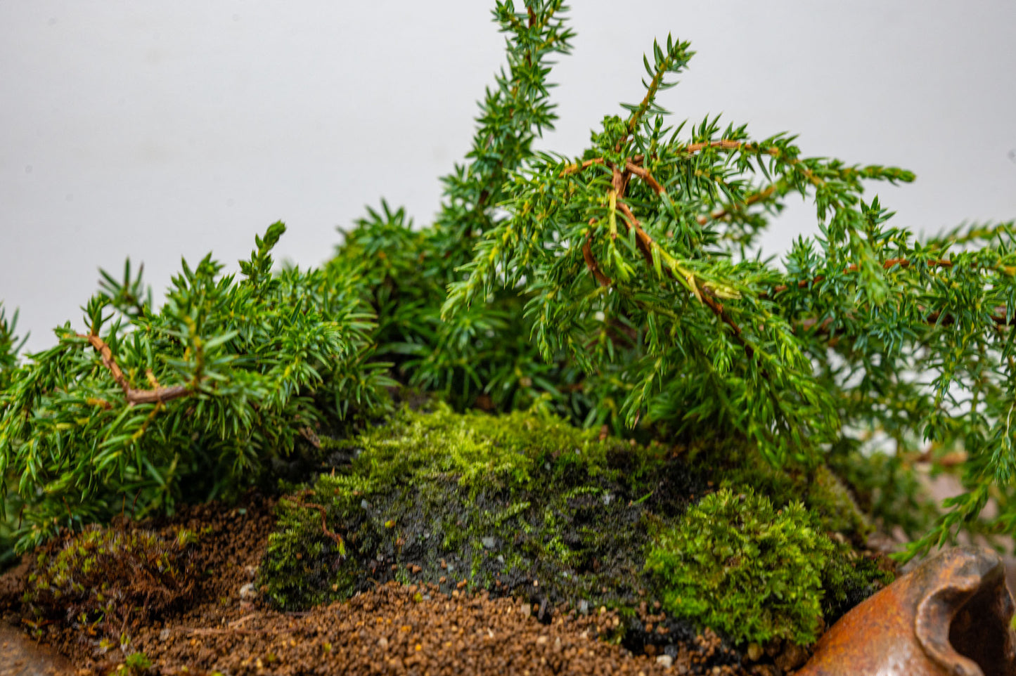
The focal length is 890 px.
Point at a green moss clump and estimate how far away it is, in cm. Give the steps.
Location: (559, 525)
Opposite edges: (285, 500), (879, 571)
Size in the image = sqrt((879 - 285)^2 + (571 - 500)^2) = 598 px
Physical size: about 12.4 cm
Distance from the camera = focal length * physical size / size in the image = 890 * 12.4 / 598 = 18.5 cm
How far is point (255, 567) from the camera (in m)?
0.185
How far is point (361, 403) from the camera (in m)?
0.217
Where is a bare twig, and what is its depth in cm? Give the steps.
Location: (123, 379)
Opposite edges: (77, 336), (170, 400)
Size in the image = sqrt((170 - 77)^2 + (400 - 336)^2) = 113 px
Physical size: about 2.0 cm
Distance from the camera = focal length * physical size / size in the image = 890 * 2.0 / 113 = 15.8 cm
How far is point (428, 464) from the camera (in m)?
0.198
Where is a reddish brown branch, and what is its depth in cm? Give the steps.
Location: (853, 268)
Opposite edges: (759, 294), (950, 262)
Size in the image = sqrt((950 - 759)^2 + (294 - 262)^2) = 194 px
Physical size: about 3.9 cm
Distance from the camera = focal length * physical size / size in the image = 890 * 3.9 / 194 = 17.9 cm
